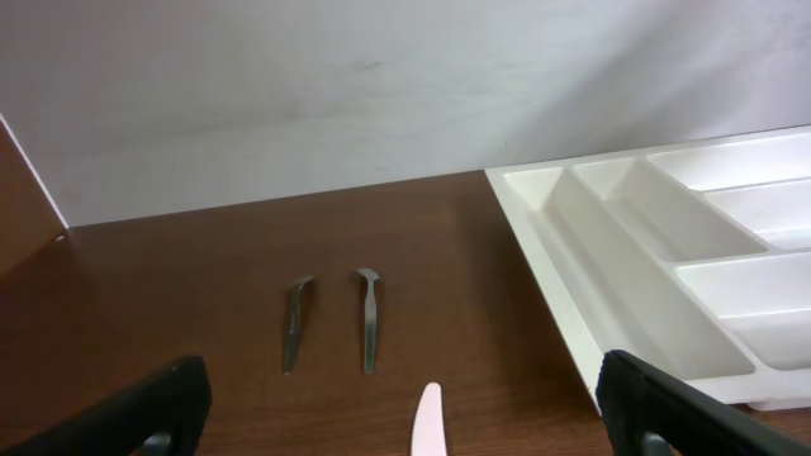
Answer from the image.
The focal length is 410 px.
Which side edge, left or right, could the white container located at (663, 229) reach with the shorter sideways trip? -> right
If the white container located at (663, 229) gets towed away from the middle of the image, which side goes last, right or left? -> left
